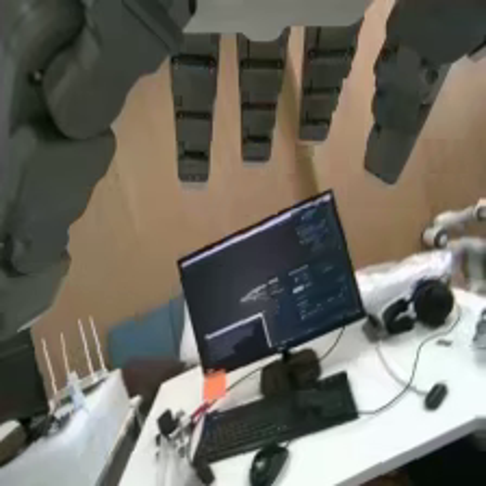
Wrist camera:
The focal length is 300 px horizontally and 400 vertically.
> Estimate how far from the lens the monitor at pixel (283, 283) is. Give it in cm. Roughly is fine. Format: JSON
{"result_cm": 96}
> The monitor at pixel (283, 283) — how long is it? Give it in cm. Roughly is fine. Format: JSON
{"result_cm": 54}
